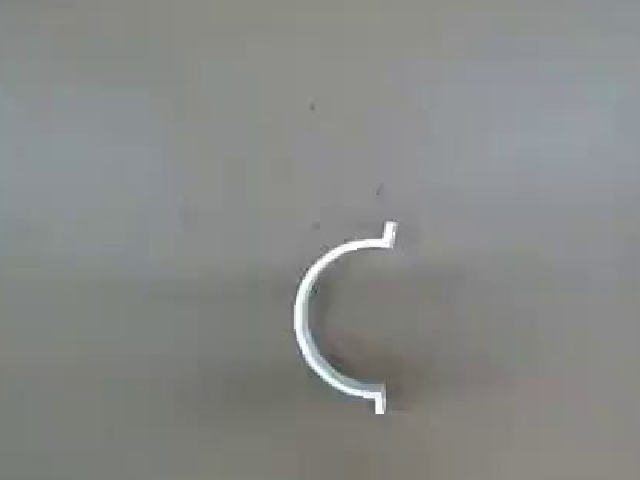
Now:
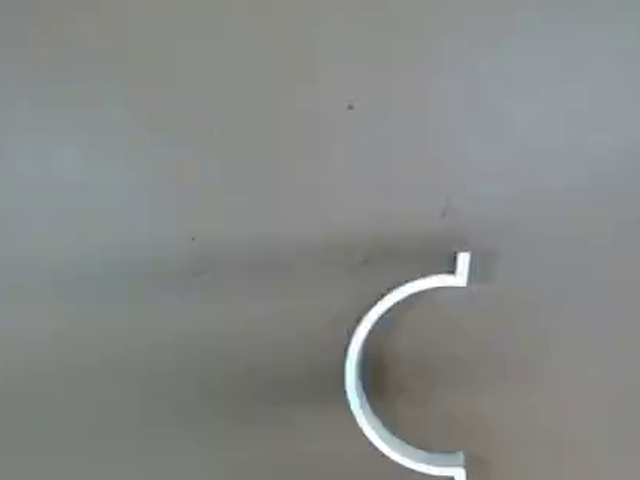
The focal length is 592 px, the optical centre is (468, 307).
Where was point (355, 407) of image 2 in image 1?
[301, 340]
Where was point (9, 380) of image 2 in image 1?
[36, 301]
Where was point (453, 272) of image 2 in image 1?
[381, 236]
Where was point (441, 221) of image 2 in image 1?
[374, 198]
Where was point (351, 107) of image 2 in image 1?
[311, 108]
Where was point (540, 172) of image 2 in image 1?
[450, 166]
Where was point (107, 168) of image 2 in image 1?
[125, 142]
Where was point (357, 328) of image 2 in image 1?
[306, 276]
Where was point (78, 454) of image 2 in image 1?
[83, 364]
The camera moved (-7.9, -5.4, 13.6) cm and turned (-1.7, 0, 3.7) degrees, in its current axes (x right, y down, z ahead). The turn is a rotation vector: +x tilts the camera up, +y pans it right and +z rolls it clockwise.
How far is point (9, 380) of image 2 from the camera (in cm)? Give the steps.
In image 1: (36, 301)
Lens distortion: small
Without the rotation = (36, 301) rotated by (1.7, 0, -3.7) degrees = (36, 311)
Disparity in y = 311 − 380 = -69 px
Pixels from centre = 311 − 307 = 4 px
Depth = (focal length × move down − pixels from centre × move ahead) ÷ disparity = (592 × (-5.4) − 4 × 13.6) ÷ (-69) = (-3196.8 − 54.4) ÷ (-69) = -3251.2 ÷ (-69) = 47.1 cm
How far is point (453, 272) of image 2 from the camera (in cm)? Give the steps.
In image 1: (381, 236)
Lens distortion: small
Without the rotation = (381, 236) rotated by (1.7, 0, -3.7) degrees = (376, 224)
Disparity in x = 376 − 453 = -77 px
Pixels from centre = 376 − 468 = -92 px
Depth = (focal length × move right − pixels from centre × move ahead) ÷ disparity = (592 × (-7.9) − (-92) × 13.6) ÷ (-77) = (-4676.8 − (-1251.2)) ÷ (-77) = -3425.6 ÷ (-77) = 44.5 cm
